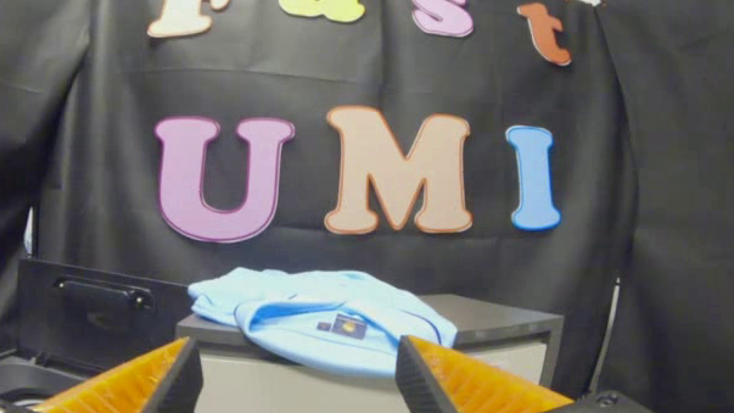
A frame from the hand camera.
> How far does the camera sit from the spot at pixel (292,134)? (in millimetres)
866 millimetres, roughly.
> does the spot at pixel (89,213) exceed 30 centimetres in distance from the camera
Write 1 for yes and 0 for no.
1
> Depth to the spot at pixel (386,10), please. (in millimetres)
It's roughly 985 millimetres from the lens.
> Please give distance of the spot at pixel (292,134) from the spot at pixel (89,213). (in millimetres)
Roughly 519 millimetres in a straight line.
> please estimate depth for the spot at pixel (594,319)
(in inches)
Approximately 40.7 inches.
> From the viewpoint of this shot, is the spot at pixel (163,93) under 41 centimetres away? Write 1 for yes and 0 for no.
0
